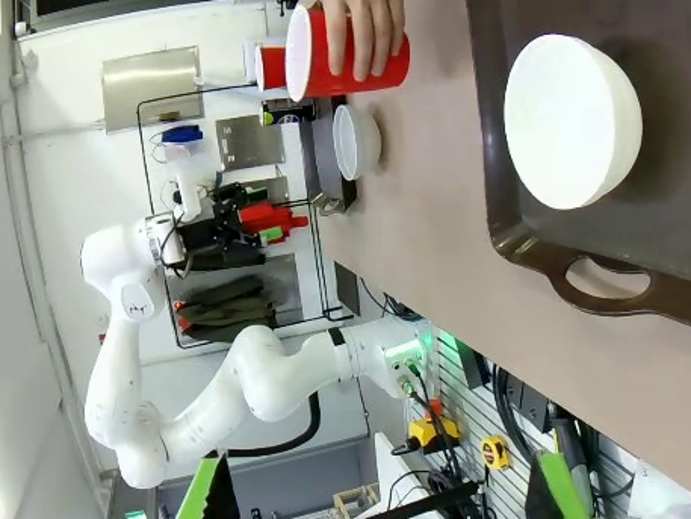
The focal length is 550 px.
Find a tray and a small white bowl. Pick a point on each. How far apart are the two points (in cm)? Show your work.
Tray: at (663, 5), depth ≈ 26.3 cm
Small white bowl: at (357, 141), depth ≈ 74.2 cm
Gap in the image plane ≈ 20.4 cm
Depth gap = 74.2 - 26.3 = 47.9 cm
Straight-line distance = √(gap in the image plane² + depth gap²) = √(20.4² + 47.9²) = 52.1 cm
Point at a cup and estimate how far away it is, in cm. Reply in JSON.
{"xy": [310, 77], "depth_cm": 52.1}
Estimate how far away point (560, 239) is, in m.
0.429
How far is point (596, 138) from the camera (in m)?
0.287
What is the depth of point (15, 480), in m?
2.726
